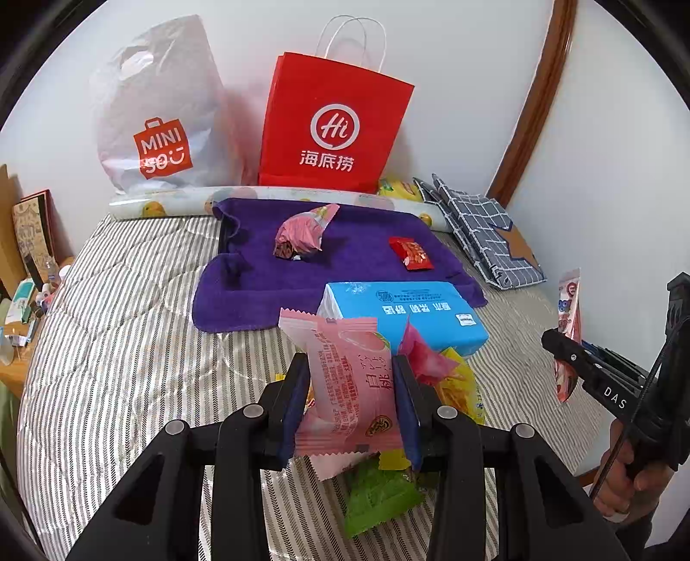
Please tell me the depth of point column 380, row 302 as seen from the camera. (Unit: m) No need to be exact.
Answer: 0.23 m
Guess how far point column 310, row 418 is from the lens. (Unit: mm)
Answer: 97 mm
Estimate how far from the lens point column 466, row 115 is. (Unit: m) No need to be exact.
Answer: 0.53 m
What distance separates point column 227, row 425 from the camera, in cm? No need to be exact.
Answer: 7 cm
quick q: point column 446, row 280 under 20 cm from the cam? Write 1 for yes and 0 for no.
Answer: 0
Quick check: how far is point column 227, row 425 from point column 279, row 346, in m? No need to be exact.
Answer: 0.18 m
